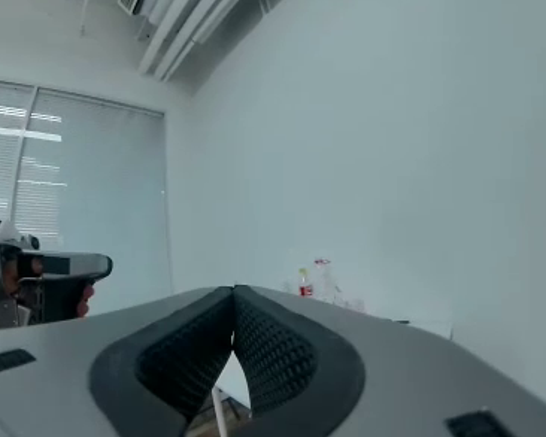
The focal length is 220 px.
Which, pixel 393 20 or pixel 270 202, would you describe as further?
pixel 270 202

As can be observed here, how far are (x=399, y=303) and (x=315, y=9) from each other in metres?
1.504

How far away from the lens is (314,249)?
109.0 centimetres

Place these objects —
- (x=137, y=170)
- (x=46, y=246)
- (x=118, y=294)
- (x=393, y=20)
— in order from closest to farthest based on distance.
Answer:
1. (x=393, y=20)
2. (x=46, y=246)
3. (x=118, y=294)
4. (x=137, y=170)

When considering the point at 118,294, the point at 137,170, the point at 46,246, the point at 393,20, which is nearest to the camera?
the point at 393,20

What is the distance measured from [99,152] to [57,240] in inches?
27.26

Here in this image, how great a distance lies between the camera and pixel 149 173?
158.2 centimetres

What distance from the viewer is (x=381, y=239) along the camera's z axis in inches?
34.57

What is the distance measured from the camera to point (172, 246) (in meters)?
1.638

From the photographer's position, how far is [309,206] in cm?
109.5

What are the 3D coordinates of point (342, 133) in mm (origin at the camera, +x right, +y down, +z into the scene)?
(319, -370, 957)

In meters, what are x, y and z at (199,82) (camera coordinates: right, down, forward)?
(-0.680, -1.281, 1.808)

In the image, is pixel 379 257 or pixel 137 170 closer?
pixel 379 257

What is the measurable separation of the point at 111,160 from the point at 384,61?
1.796 m

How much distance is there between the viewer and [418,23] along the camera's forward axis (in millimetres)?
652

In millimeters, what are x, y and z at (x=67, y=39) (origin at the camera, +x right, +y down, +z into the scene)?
(-1693, -1452, 1033)

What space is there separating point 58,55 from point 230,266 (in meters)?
2.165

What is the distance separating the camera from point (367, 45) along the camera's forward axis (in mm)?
816

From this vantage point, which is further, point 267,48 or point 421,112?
point 267,48

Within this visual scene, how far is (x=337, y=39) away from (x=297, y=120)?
466mm

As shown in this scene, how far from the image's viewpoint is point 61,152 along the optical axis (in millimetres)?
1098

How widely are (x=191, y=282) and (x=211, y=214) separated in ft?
1.884

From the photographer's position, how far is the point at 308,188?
3.598ft
